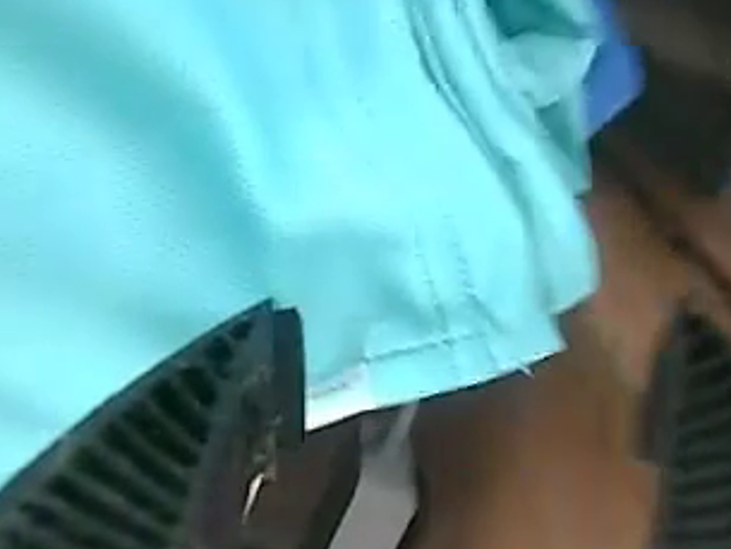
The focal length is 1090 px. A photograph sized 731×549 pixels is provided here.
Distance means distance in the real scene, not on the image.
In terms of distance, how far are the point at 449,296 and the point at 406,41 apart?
0.047 metres

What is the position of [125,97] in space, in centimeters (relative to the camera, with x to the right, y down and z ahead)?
(-4.0, -2.9, 17.8)

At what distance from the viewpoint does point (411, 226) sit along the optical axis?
18.5 centimetres

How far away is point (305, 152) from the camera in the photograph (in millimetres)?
182

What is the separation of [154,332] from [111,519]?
3.64 inches

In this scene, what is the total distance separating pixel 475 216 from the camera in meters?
0.186

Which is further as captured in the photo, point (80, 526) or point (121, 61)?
point (121, 61)

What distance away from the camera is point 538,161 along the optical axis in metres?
0.186

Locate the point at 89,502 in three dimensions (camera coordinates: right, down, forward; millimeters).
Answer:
(-25, 20, 100)

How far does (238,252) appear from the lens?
0.187 m

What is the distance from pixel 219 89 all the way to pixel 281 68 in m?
0.011

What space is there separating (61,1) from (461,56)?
6.5cm

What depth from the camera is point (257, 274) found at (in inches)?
7.43

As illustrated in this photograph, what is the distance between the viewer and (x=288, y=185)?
7.23 inches

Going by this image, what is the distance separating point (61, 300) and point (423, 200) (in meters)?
0.064

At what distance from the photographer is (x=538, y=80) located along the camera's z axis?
0.184 meters

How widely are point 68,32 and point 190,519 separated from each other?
10.1 centimetres

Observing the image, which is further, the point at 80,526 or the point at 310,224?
the point at 310,224

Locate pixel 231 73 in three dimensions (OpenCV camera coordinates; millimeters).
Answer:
(-22, -33, 178)

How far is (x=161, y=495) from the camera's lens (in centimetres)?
10.2
